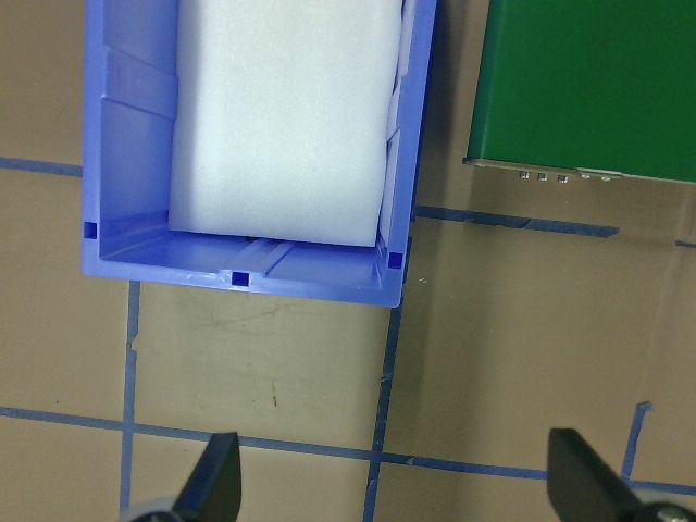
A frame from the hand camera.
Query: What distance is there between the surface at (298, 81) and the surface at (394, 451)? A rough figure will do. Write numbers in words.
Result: Thirty-five centimetres.
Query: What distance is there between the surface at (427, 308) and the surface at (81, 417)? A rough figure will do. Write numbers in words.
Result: Thirty-five centimetres.
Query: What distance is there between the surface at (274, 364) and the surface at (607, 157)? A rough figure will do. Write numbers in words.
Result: Thirty-three centimetres.
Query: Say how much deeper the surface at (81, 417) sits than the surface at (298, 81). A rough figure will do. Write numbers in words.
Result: Nine centimetres.
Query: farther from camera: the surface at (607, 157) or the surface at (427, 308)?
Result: The surface at (427, 308).
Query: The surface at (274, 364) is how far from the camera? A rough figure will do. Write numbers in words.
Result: Forty-seven centimetres.
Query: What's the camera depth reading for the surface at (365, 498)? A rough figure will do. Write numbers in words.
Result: Fifty centimetres.
